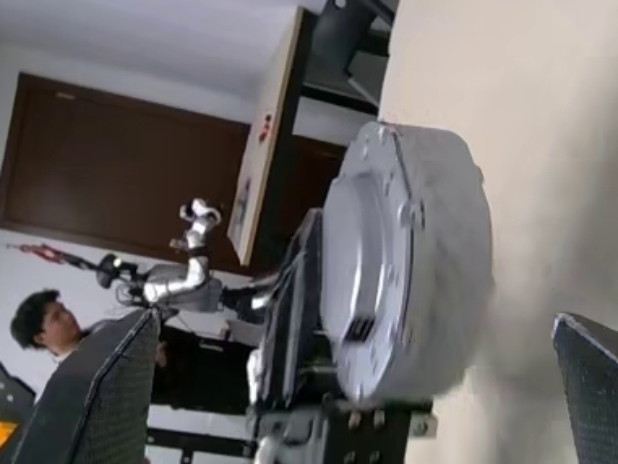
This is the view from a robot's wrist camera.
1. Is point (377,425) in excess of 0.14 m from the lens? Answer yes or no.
Yes.
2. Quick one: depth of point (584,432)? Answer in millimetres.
98
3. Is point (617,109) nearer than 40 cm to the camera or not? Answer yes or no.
Yes.
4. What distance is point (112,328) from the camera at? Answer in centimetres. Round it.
10
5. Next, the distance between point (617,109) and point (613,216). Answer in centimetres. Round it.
4
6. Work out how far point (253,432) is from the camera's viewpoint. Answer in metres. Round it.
0.25
